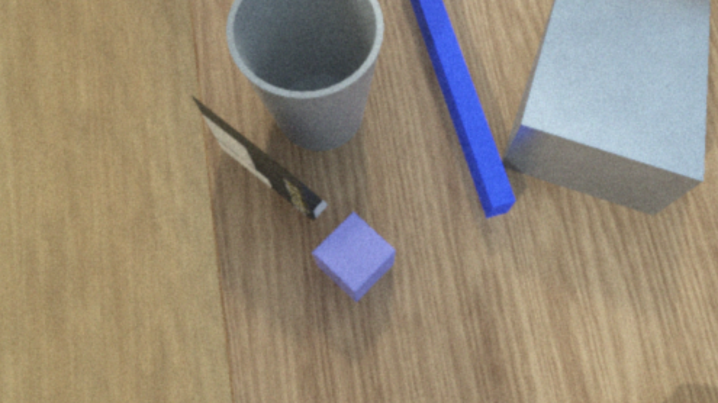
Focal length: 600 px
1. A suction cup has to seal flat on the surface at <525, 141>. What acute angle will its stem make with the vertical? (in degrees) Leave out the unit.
90
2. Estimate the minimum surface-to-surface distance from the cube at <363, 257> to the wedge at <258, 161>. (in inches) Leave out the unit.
0.8
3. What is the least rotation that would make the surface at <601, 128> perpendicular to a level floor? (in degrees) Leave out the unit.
72
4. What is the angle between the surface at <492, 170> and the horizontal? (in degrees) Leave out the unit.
0
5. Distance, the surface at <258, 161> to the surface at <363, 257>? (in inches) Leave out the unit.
2.8
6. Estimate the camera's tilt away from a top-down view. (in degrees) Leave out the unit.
20
